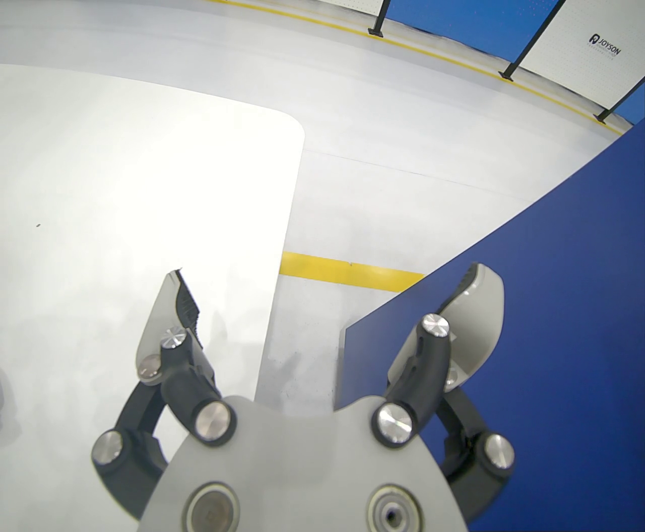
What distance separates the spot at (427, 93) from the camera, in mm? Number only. 1642
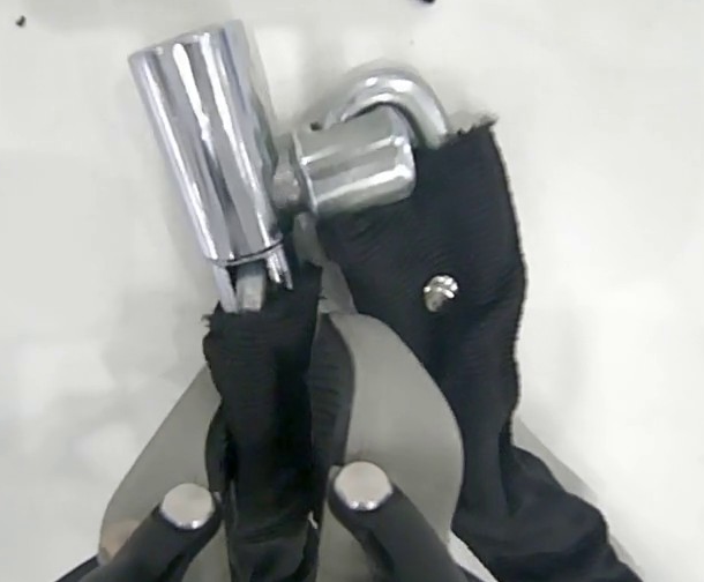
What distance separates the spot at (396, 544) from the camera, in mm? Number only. 73
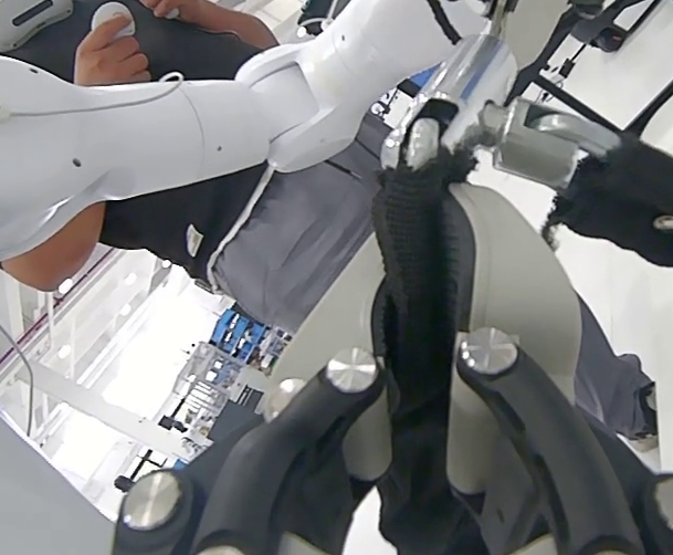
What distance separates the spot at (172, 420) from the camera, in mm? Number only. 4178
